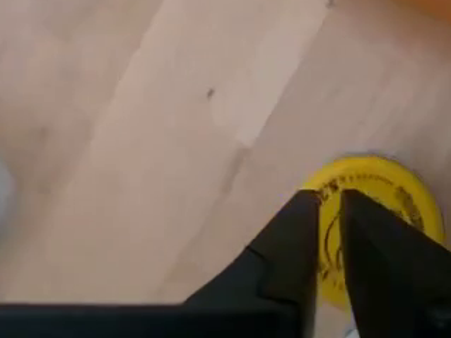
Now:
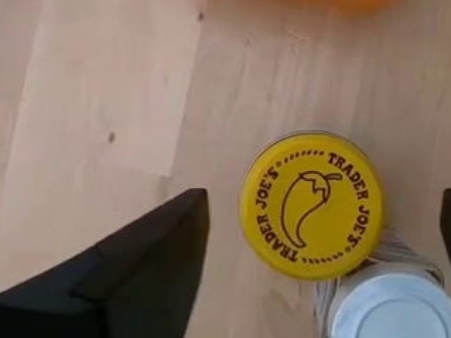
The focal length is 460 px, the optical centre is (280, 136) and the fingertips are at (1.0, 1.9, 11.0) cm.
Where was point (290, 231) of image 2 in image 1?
[330, 250]
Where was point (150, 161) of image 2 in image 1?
[239, 127]
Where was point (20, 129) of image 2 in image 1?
[137, 59]
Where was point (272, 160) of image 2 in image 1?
[339, 172]
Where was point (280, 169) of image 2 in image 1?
[343, 184]
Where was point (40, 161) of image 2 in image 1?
[144, 93]
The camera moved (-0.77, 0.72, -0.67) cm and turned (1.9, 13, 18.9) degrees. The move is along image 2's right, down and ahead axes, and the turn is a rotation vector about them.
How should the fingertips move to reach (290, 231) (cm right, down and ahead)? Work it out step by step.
Match in image 1: (330, 250)
Lens distortion: small
Corrected for the turn = (330, 250) rotated by (-1.9, -13, -18.9) degrees = (264, 260)
Parallax in y = 260 - 231 = 29 px
Pixels from centre = 260 - 136 = 124 px
Depth = (focal length * move down - pixels from centre * move ahead) / parallax = (460 * 0.72 - 124 * (-0.67)) / 29 = (331.2 - (-83.08)) / 29 = 414.28 / 29 = 14.3 cm
Right of the camera = (x - centre x) * depth / focal length = (290 - 280) * 14.3 / 460 = 0.3 cm
Down from the camera = (y - centre y) * depth / focal length = (231 - 136) * 14.3 / 460 = 3.0 cm
From the fingertips = (right, down, depth) - fingertips = (0.3, 3.0, 14.3) - (1.0, 1.9, 11.0) = (-0.7, 1.1, 3.3) cm
Between the fingers? no
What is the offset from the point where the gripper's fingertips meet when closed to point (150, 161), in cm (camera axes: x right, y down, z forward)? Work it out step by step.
Match in image 1: (239, 127)
Lens distortion: small
Corrected for the turn = (239, 127) rotated by (-1.9, -13, -18.9) degrees = (133, 174)
Parallax in x = 133 - 150 = -17 px
Pixels from centre = 133 - 280 = -147 px
Depth = (focal length * move right - pixels from centre * move ahead) / parallax = (460 * (-0.77) - (-147) * (-0.67)) / (-17) = (-354.2 - 98.49) / (-17) = -452.69 / (-17) = 26.6 cm
Right of the camera = (x - centre x) * depth / focal length = (150 - 280) * 26.6 / 460 = -7.5 cm
Down from the camera = (y - centre y) * depth / focal length = (161 - 136) * 26.6 / 460 = 1.4 cm
From the fingertips = (right, down, depth) - fingertips = (-7.5, 1.4, 26.6) - (1.0, 1.9, 11.0) = (-8.5, -0.5, 15.6) cm
Between the fingers? no
